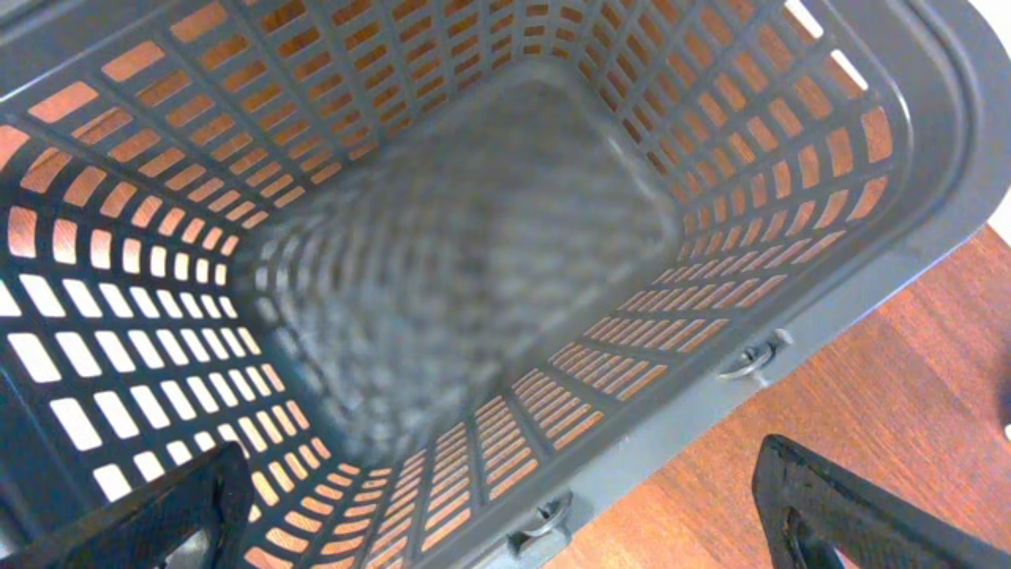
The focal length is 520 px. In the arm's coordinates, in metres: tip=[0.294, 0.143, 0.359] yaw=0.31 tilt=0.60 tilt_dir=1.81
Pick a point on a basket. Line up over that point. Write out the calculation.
Basket: at (559, 206)
Going straight down, the gripper lands at: (484, 383)
Offset right in the picture ≈ 0.065 m
Offset up in the picture ≈ 0.158 m
Picture right, in the arm's axes = (cos(yaw), sin(yaw)) = (cos(0.31), sin(0.31)) = (0.952, 0.305)
Picture up, in the arm's axes = (-sin(yaw), cos(yaw)) = (-0.305, 0.952)
Move = offset right * picture right + offset up * picture up = 0.065 * (0.952, 0.305) + 0.158 * (-0.305, 0.952) = (0.014, 0.170) m
Target = tip + move = (0.294, 0.143) + (0.014, 0.170) = (0.308, 0.313) m
Distance to move = sqrt(0.014^2 + 0.170^2) = 0.171 m
Lined up before the move (within 0.02 m)? 0.171 >= 0.02, so no
